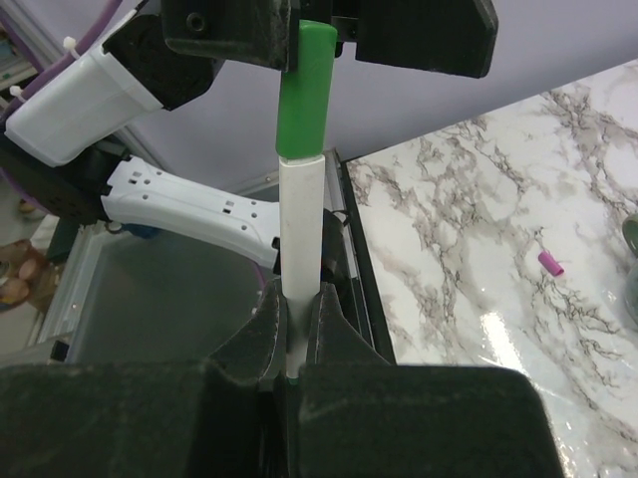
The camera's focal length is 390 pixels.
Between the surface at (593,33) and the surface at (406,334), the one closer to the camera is the surface at (406,334).
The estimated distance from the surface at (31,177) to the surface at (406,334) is 16.9in.
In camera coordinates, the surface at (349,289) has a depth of 20.8in.
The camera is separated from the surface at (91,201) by 15.7in.
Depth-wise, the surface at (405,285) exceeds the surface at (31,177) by 5.5in.
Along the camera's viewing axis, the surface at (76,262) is 31.1in out.
